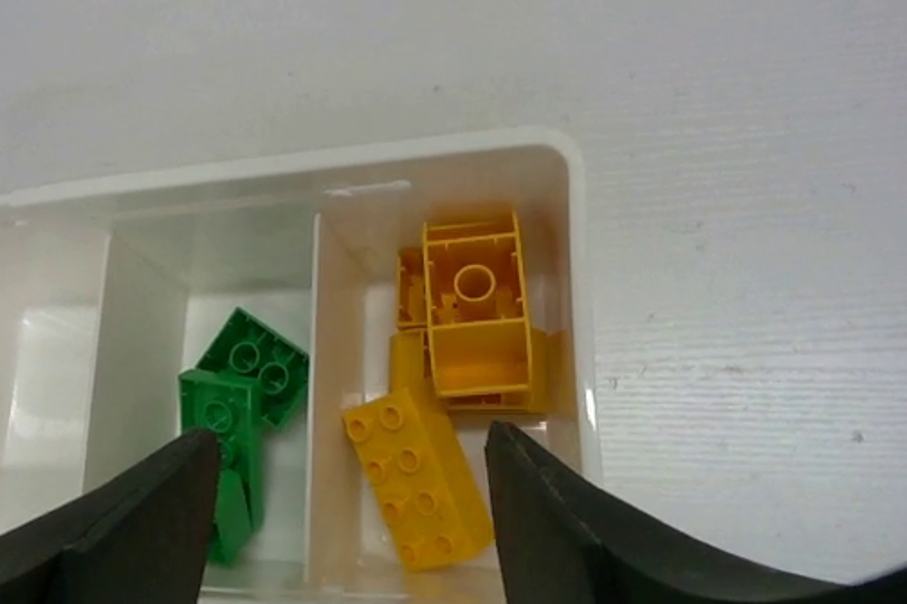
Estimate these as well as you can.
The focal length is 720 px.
Suppose the green lego seen at (247, 348) is pushed on its right side, camera view. Does it slide toward the yellow brick seen at (415, 466)?
Answer:
no
Drawing a vertical divider line midway between the yellow brick seen at (415, 466) and the green lego seen at (247, 348), which side of it is the yellow brick seen at (415, 466) on, left or right?
Answer:
right
